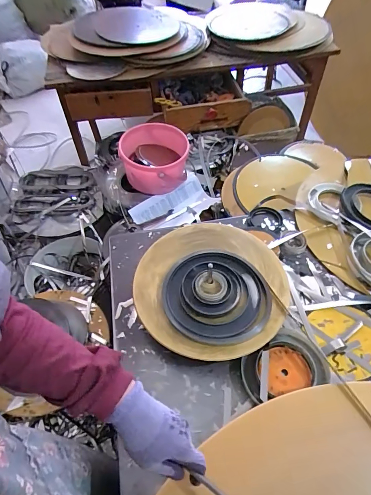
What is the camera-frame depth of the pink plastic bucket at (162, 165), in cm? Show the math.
Edge pixels: (153, 122), (153, 195)
True span across the view ≈ 24.0 cm
Span in pixels = 195 − 122 = 73 px
Focal length ≈ 320 px
Depth = focal length × true span ÷ span in pixels = 320 × 24.0 ÷ 73 = 105.2 cm
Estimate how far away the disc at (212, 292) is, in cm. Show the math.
Edge pixels: (132, 291), (290, 291)
True span across the view ≈ 30.3 cm
Span in pixels = 290 − 132 = 158 px
Depth = focal length × true span ÷ span in pixels = 320 × 30.3 ÷ 158 = 61.4 cm
